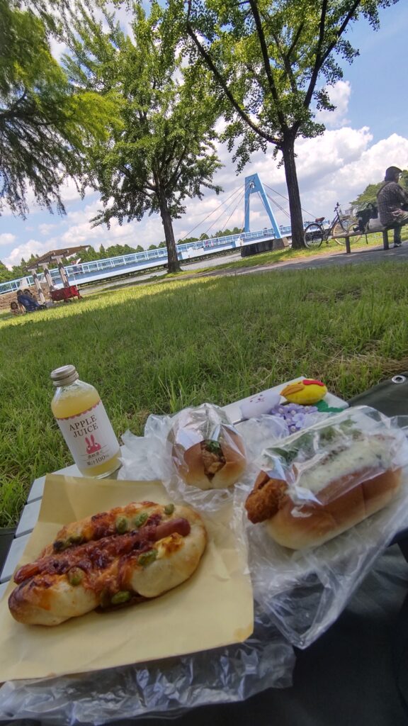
Estimate the camera's range to the hot dog bun at [109, 563]. A rough figure will do.
35 centimetres
How much distance separates the camera from the small filled bread roll at [324, 483]? A rough figure will do.
33 centimetres
Work out whether the apple juice bottle at [84, 423] or the spot at [335, 579] is the more distant one.
the apple juice bottle at [84, 423]
Depth reading at the spot at [111, 488]? A rough figure will do.
44 centimetres
Work out how far the hot dog bun at [109, 563] is from the apple juice bottle at [84, 423]. A rough figure will do.
15 centimetres
depth from camera for the spot at [264, 582]
A rough figure will do.
32 centimetres
